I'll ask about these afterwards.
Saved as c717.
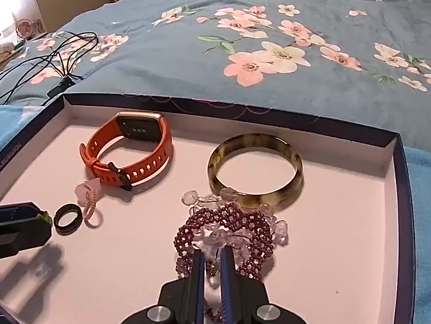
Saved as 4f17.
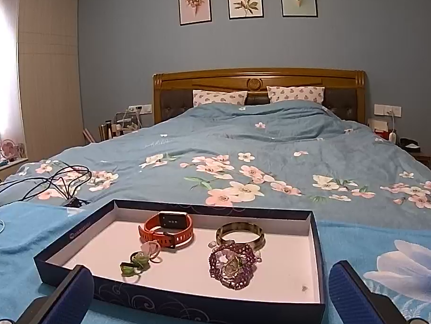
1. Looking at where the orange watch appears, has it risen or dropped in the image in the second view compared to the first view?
Dropped
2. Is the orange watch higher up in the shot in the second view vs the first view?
No
